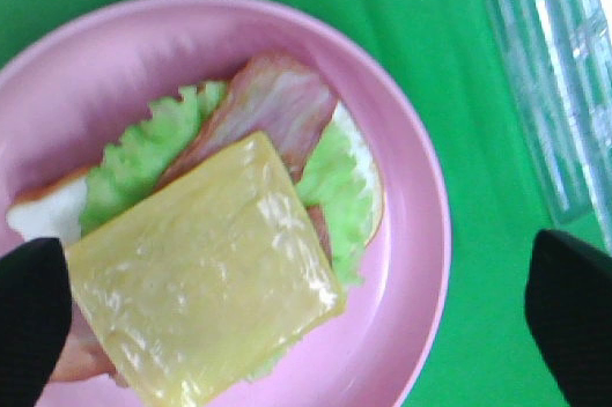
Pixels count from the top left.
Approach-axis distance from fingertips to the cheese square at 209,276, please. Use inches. Approx. 3.4 inches
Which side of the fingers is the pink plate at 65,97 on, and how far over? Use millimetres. Left 88 millimetres
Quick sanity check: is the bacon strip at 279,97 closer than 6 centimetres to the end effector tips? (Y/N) N
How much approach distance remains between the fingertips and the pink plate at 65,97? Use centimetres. Approx. 10.9 centimetres
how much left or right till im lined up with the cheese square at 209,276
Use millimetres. Left 33 millimetres
